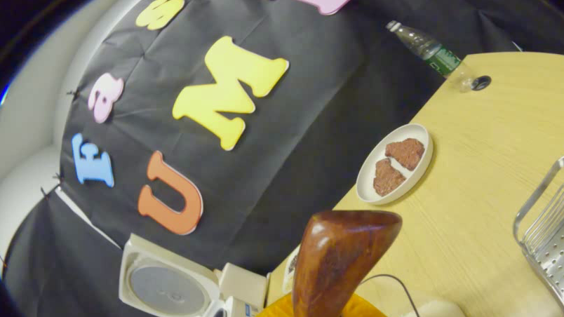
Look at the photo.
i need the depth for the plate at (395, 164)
~43.1 cm

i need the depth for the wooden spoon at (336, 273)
~6.4 cm

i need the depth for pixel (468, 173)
~24.6 cm

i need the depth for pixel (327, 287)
~6.6 cm

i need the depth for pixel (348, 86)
~60.1 cm

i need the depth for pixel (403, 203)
~34.6 cm

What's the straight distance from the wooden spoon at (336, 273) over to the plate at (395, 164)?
~42.8 cm

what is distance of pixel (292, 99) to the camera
~64.9 cm

